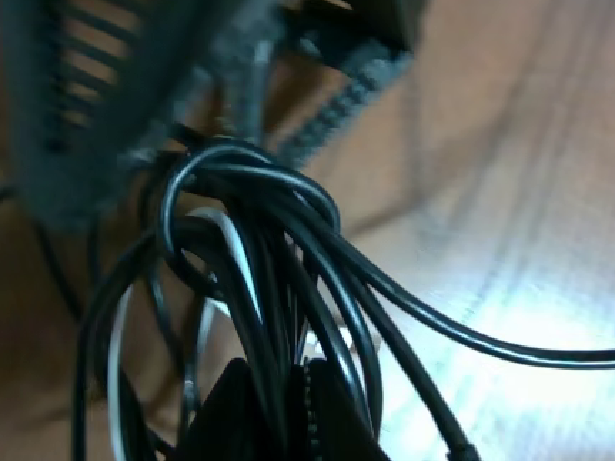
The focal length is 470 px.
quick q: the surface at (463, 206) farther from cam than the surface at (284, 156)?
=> yes
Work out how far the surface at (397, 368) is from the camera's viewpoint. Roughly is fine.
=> 8 inches
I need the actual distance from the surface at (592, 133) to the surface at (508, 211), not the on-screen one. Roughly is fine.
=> 2 inches
